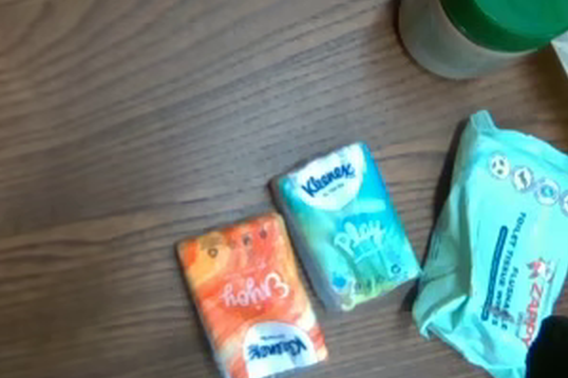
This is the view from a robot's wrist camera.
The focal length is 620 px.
The estimated width of the teal wipes pack @ 506,236 is 2.7 inches.
Edge to edge, the teal tissue pack @ 333,196 spans 2.0 inches.
At full length, the teal wipes pack @ 506,236 measures close to 4.7 inches.
